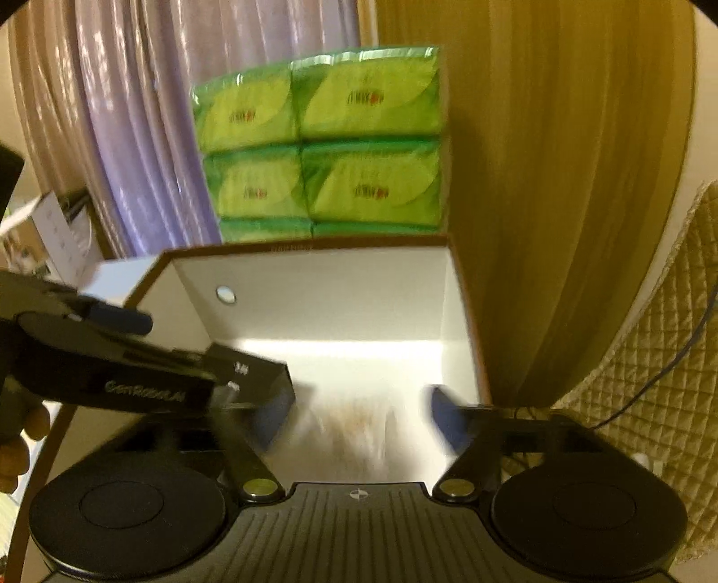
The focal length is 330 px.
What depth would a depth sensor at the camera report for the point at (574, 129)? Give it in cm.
32.7

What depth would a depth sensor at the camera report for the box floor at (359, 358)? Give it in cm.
30.8

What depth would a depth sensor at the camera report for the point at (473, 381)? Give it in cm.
16.2

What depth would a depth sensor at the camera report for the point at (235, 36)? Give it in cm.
84.3

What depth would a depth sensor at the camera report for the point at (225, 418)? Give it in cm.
8.4

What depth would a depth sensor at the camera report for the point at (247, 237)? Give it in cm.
38.1

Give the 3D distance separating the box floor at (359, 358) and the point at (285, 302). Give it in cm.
8.5

